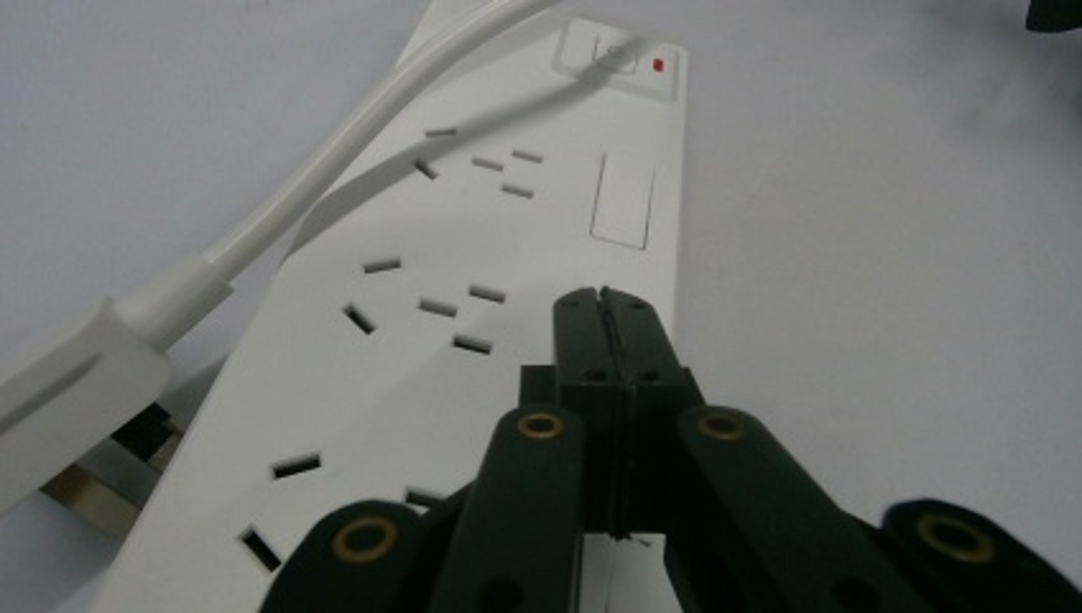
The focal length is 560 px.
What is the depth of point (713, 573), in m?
0.066
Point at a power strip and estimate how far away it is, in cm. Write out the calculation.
Location: (506, 203)
Edge pixels: (141, 518), (686, 104)
Apparent span = √((686 - 141)² + (518 - 104)²) = 684 px
Actual span ≈ 16.3 cm
Distance from the camera = focal length · actual span / apparent span = 560 · 16.3 / 684 = 13.3 cm
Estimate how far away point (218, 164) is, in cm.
15.5
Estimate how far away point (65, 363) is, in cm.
8.3
